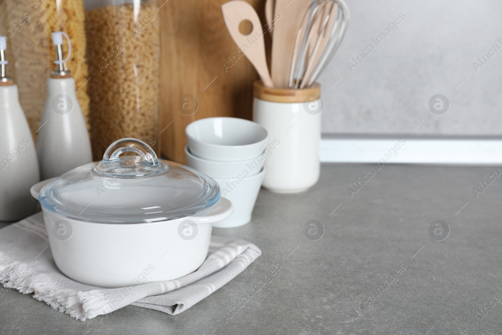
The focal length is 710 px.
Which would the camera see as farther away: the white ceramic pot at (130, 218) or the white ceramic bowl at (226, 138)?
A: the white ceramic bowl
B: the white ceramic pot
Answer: A
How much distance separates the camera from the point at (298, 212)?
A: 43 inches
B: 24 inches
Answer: A
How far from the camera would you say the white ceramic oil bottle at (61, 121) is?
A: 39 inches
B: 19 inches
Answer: A
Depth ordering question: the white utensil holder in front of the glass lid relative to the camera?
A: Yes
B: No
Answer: B
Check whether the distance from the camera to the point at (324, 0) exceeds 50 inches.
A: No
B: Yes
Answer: A
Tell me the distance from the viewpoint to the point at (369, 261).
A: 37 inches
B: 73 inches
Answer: A
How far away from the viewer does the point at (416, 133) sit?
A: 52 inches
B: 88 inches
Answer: A
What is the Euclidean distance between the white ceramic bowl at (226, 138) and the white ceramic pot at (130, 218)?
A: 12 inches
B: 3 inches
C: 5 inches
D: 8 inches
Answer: A
